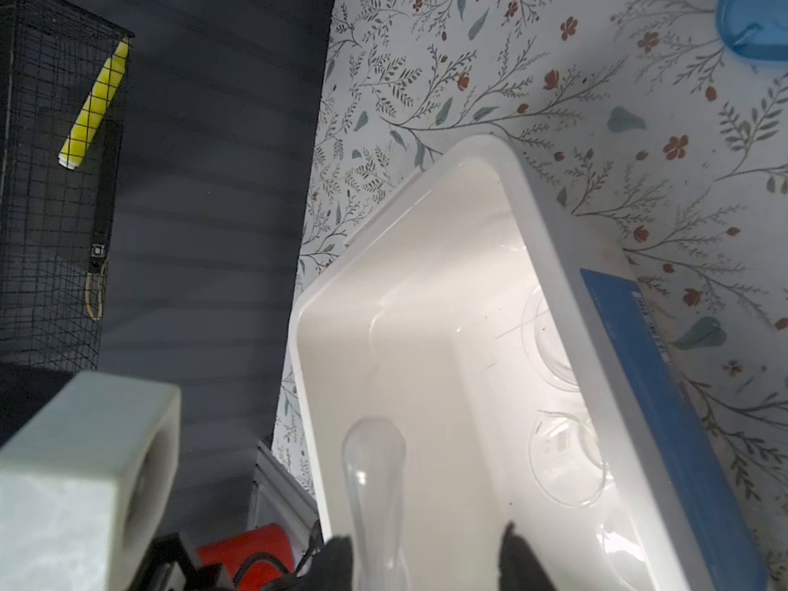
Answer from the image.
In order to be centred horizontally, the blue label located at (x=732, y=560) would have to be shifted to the left.
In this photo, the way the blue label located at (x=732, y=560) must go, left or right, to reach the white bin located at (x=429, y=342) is left.
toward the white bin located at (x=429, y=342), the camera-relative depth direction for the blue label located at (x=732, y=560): farther
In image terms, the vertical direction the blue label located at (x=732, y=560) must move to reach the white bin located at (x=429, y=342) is up.
